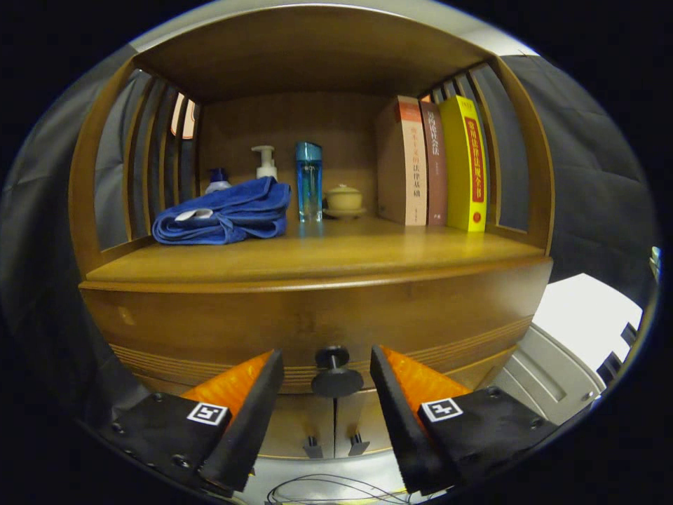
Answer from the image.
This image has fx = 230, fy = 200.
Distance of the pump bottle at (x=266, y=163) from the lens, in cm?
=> Its depth is about 43.7 centimeters.
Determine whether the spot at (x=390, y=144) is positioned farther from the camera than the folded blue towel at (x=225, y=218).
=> yes
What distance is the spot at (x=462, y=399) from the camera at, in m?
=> 0.063 meters.
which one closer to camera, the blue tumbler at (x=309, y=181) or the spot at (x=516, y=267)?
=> The spot at (x=516, y=267) is nearer.
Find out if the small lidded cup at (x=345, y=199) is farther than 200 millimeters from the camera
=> yes
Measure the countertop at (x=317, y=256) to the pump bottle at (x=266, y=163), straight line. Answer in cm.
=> I get 35.0 centimeters.
